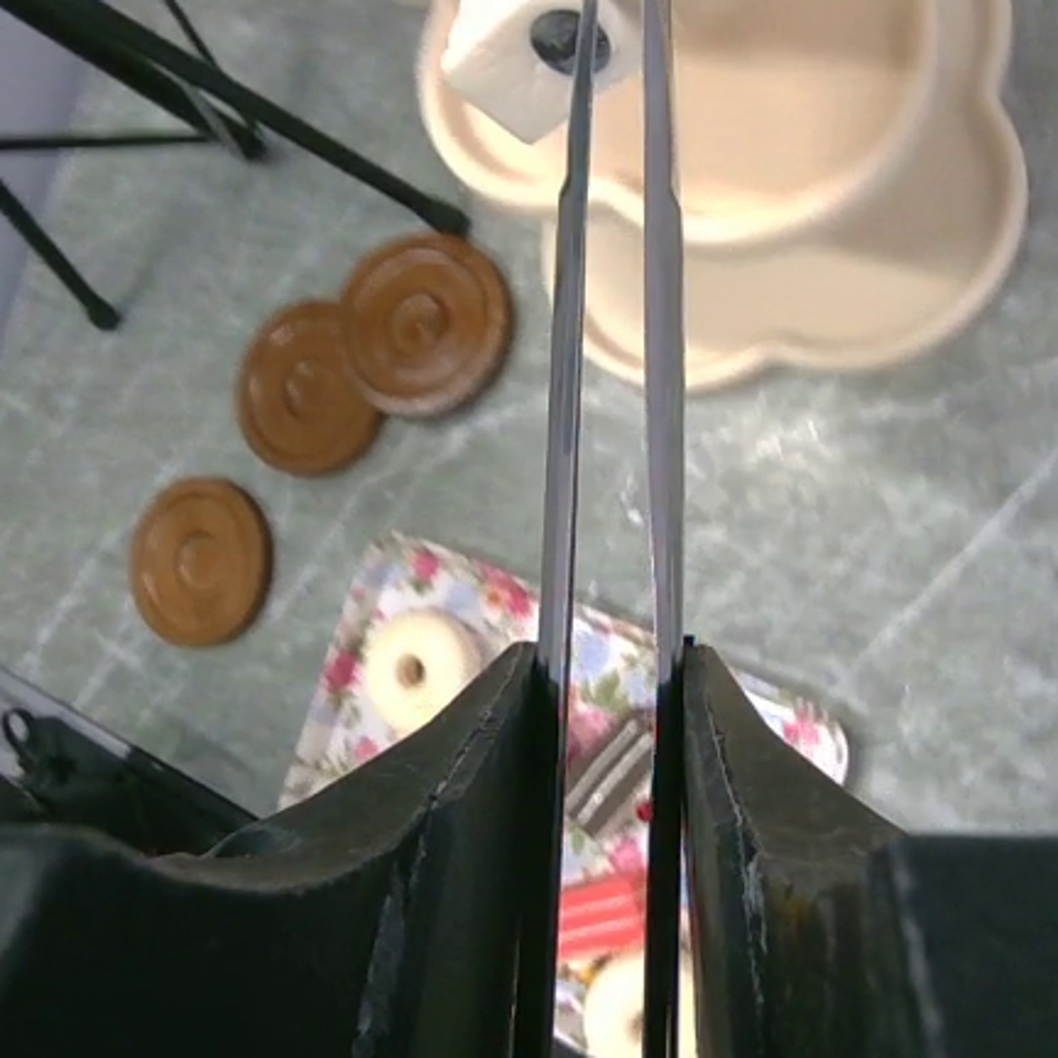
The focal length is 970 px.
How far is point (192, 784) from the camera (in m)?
0.613
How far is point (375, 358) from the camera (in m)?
0.563
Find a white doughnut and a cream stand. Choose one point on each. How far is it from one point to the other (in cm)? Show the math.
White doughnut: at (422, 657), depth: about 52.2 cm
Cream stand: at (853, 162), depth: about 34.2 cm
Offset across the image: about 27.8 cm
Depth offset = 52.2 - 34.2 = 18.0 cm
Distance = sqrt(offset across the image^2 + depth offset^2) = sqrt(27.8^2 + 18.0^2) = 33.1 cm
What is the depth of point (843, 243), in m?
0.487
